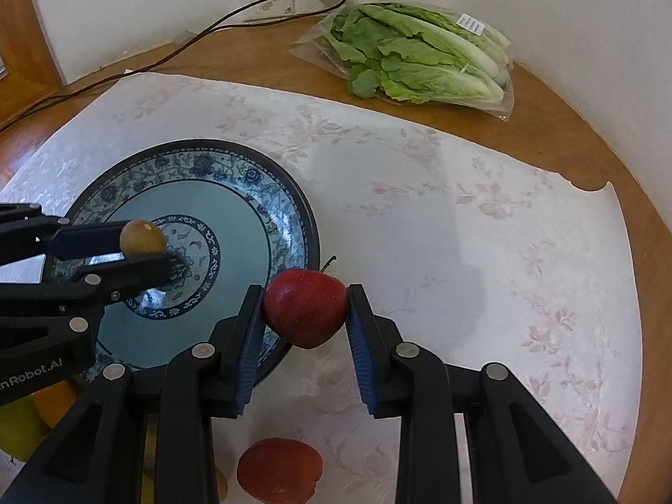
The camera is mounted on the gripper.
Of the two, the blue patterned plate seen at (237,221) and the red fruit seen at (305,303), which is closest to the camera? the red fruit
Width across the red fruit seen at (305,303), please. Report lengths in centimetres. 3.0 centimetres
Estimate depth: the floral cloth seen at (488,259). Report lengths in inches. 6.3 inches
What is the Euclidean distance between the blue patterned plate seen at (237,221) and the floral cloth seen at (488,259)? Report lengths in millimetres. 153 millimetres
